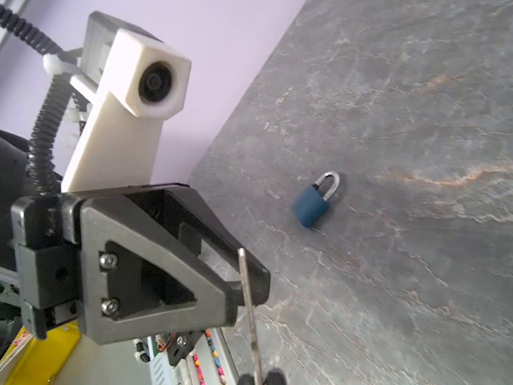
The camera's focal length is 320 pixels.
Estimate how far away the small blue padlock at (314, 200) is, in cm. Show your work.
Real size ≈ 6.4 cm
Opposite edges: (297, 219), (338, 175)
Size in the image = √((338 − 297)² + (219 − 175)²) = 60 px
Distance from the camera = focal length × real size ÷ size in the image = 320 × 6.4 ÷ 60 = 34.1 cm
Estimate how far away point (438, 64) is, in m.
0.321
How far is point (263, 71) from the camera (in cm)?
63.9
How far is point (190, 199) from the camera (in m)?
0.185
